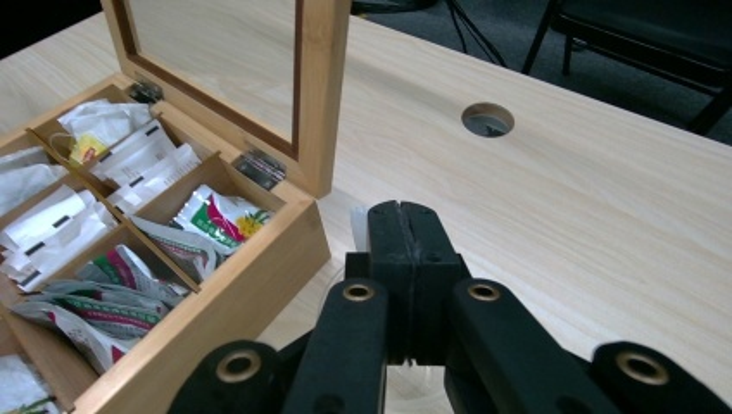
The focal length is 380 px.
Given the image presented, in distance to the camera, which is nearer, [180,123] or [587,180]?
[180,123]

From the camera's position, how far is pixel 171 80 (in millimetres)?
276

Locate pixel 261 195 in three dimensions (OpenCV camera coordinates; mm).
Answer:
(-67, -7, 243)

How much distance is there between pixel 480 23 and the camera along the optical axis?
5.189 feet

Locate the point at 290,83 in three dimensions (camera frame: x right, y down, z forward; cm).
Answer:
(-4.6, -7.6, 23.1)

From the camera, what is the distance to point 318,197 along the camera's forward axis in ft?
0.746

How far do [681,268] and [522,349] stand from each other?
0.946 feet

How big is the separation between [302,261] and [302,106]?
10.5cm

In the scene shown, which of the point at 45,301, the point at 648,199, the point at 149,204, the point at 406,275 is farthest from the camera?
the point at 648,199

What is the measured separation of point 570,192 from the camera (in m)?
0.308

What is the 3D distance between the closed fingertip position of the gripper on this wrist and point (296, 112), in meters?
0.117

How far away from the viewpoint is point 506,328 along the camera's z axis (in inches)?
2.48

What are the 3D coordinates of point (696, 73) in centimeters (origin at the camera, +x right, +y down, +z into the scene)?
(67.5, -27.1, 75.9)

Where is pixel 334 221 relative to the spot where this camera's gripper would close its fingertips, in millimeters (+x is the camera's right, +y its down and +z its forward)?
(-34, 6, 192)

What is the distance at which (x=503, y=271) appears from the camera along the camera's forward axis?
271 mm

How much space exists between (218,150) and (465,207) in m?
0.191

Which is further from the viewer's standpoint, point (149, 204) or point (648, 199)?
point (648, 199)

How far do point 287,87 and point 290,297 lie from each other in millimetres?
142

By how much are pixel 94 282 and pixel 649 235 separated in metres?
0.369

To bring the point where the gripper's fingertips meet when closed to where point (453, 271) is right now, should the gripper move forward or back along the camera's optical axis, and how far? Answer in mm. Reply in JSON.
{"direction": "back", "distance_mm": 30}

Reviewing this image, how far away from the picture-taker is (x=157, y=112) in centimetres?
27.9

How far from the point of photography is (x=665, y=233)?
0.280 meters

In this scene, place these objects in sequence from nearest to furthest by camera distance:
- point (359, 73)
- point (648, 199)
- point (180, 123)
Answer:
point (180, 123) < point (648, 199) < point (359, 73)

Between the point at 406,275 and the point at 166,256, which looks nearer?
the point at 406,275

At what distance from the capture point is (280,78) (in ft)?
0.768

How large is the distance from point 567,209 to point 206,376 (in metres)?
0.306

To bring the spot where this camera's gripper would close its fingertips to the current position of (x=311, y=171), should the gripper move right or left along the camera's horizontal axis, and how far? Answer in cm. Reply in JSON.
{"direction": "left", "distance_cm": 4.0}
